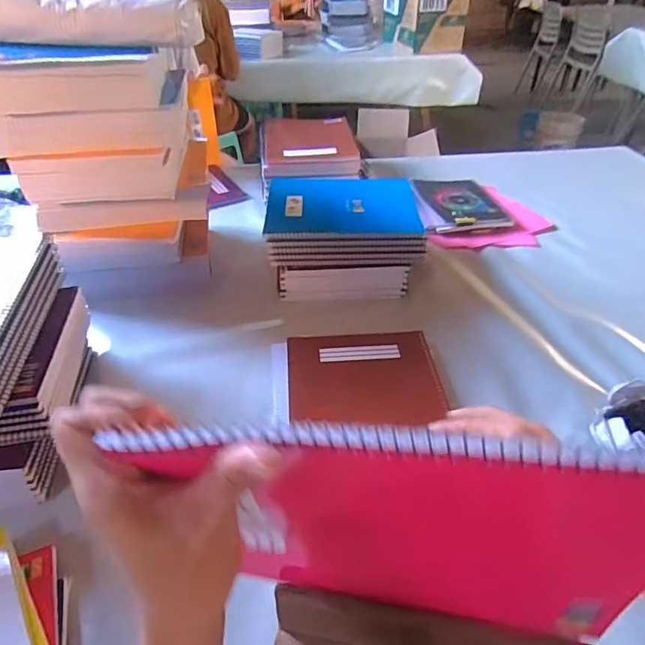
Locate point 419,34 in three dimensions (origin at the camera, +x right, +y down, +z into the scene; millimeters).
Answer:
(431, -1285, 2184)

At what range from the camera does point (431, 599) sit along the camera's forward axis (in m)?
0.32

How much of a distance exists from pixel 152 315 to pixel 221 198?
413 mm

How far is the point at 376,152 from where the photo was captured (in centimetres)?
234.1

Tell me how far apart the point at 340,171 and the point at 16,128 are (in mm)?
555

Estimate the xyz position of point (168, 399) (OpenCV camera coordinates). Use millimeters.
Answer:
(-203, 102, 634)

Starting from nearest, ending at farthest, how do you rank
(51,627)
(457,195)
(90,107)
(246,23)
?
(51,627) < (90,107) < (457,195) < (246,23)

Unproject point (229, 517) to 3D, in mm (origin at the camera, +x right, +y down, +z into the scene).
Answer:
(-39, 83, 202)

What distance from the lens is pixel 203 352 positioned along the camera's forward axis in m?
0.74

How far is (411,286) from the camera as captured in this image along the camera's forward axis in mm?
822

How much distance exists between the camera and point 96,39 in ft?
1.98

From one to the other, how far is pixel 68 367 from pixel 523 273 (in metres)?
0.72

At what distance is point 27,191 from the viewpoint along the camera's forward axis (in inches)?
27.11

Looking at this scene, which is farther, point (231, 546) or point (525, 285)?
point (525, 285)

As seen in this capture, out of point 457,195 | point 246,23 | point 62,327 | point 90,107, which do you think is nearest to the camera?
point 62,327

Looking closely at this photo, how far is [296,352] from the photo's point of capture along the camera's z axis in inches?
26.22

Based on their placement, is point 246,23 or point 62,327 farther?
point 246,23

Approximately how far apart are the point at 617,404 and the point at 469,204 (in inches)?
21.72

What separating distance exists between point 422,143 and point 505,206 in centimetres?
129.4

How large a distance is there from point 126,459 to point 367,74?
2.47 metres

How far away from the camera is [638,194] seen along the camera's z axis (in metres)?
1.11

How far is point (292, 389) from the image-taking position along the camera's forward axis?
2.025 ft

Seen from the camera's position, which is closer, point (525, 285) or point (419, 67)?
point (525, 285)
